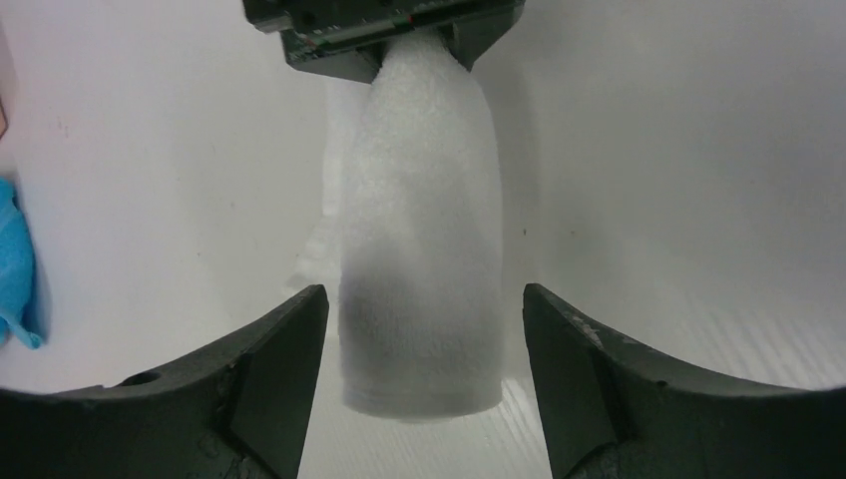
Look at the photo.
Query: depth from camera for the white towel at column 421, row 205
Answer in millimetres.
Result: Seen from the camera, the white towel at column 421, row 205 lies at a depth of 145 mm.
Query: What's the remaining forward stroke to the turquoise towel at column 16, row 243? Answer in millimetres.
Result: The turquoise towel at column 16, row 243 lies ahead of the gripper tips, along the gripper axis, by 149 mm.
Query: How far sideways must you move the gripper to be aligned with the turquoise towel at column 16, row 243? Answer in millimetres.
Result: The horizontal offset in the image from the tool tip to the turquoise towel at column 16, row 243 is 346 mm left.
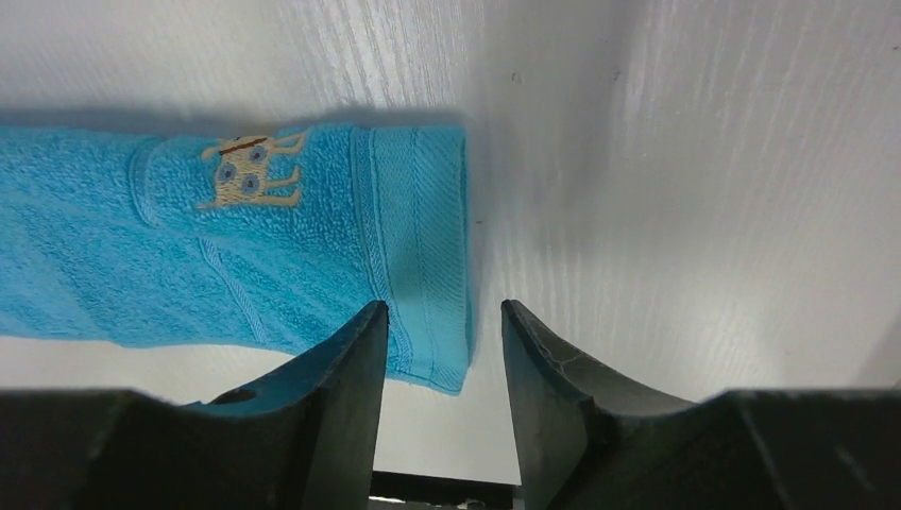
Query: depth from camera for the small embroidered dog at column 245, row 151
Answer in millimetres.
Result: Seen from the camera, the small embroidered dog at column 245, row 151 lies at a depth of 122 mm.
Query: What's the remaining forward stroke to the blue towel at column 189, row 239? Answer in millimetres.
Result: The blue towel at column 189, row 239 lies ahead of the gripper tips, along the gripper axis, by 15 mm.
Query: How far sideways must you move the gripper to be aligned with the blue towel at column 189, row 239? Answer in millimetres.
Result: The horizontal offset in the image from the tool tip to the blue towel at column 189, row 239 is 81 mm left.
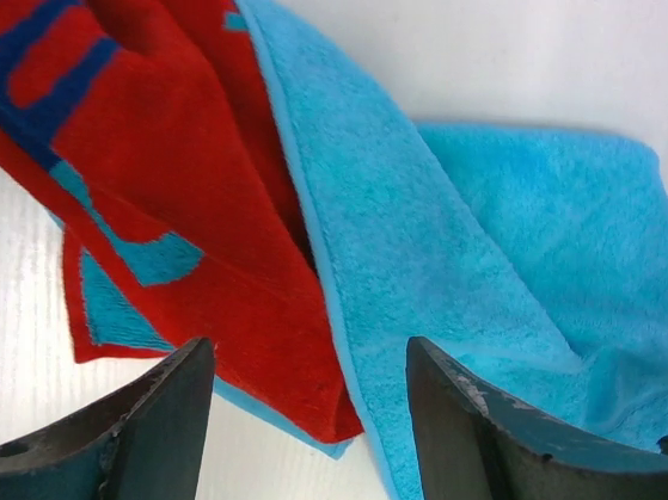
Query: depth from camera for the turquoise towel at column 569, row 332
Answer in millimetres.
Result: Seen from the camera, the turquoise towel at column 569, row 332 lies at a depth of 266 mm.
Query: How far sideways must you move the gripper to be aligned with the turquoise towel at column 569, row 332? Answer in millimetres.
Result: The horizontal offset in the image from the tool tip to the turquoise towel at column 569, row 332 is 134 mm right.
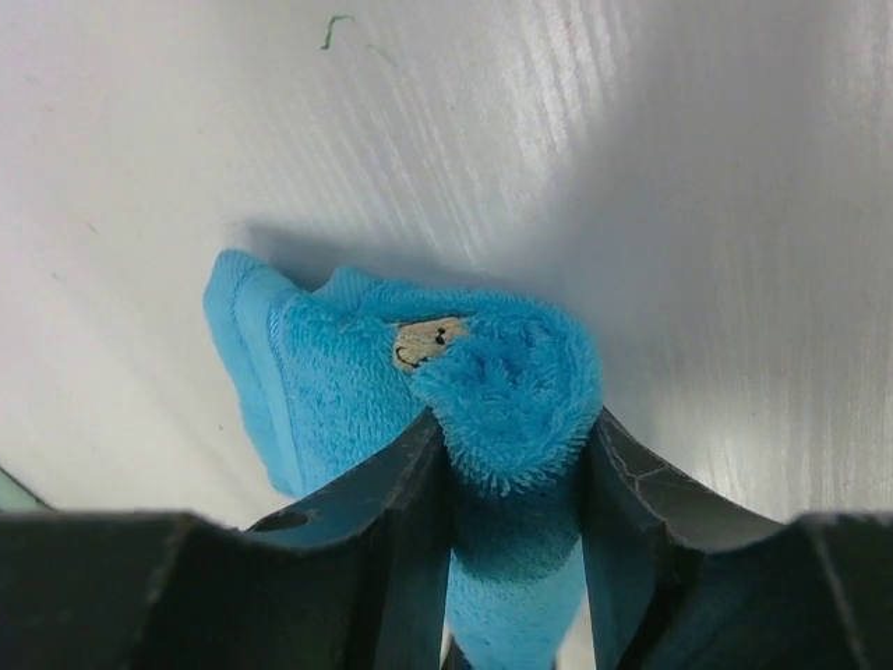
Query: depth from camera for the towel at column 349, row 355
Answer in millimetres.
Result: Seen from the camera, the towel at column 349, row 355 lies at a depth of 144 mm.
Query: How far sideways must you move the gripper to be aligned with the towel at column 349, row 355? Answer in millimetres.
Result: The horizontal offset in the image from the tool tip to the towel at column 349, row 355 is 39 mm left.
